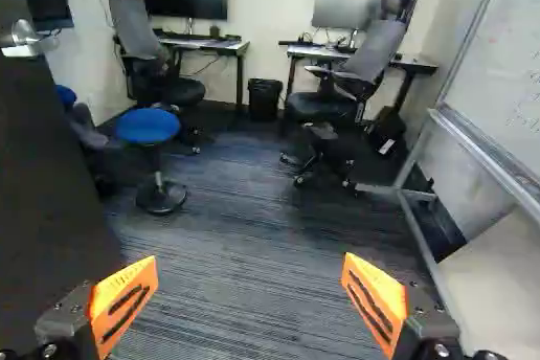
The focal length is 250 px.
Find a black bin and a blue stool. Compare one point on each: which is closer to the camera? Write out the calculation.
Black bin: at (264, 91), depth ≈ 263.6 cm
Blue stool: at (145, 128), depth ≈ 125.5 cm
Depths: 125.5 < 263.6
Answer: blue stool
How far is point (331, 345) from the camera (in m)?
1.01
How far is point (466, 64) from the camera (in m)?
1.20
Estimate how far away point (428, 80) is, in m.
2.10
